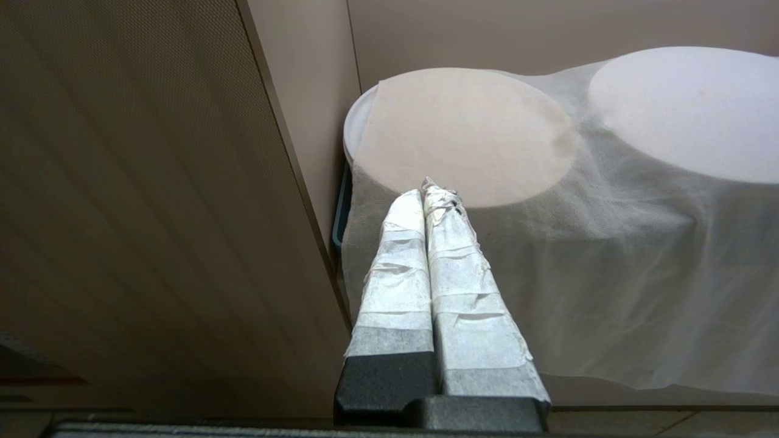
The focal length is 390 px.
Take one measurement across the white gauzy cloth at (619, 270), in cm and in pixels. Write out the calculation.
Actual span ≈ 39.1 cm
Edges: (619, 69), (619, 382)
Span in pixels = 382 - 69 = 313 px
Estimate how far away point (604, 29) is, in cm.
56.4
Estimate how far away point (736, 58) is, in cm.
46.2
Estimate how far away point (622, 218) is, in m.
0.352
